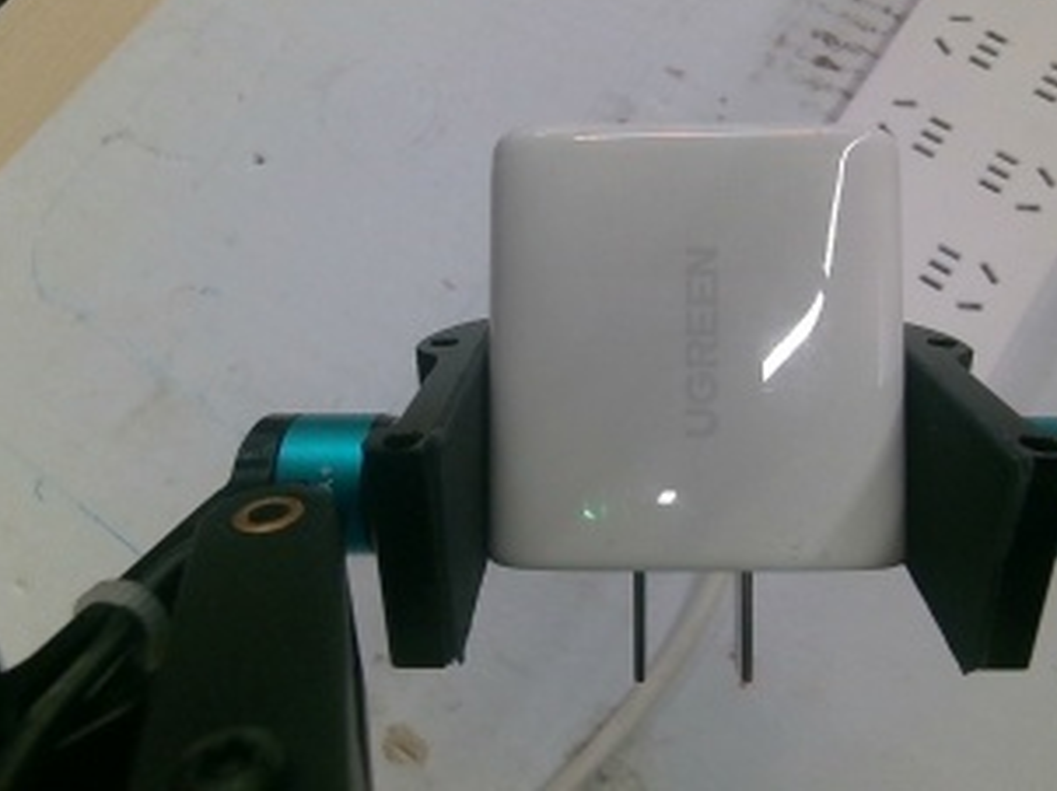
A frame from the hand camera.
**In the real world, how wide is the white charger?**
5.2 centimetres

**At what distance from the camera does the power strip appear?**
26.6 centimetres

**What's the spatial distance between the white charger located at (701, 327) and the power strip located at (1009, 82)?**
23.6 centimetres

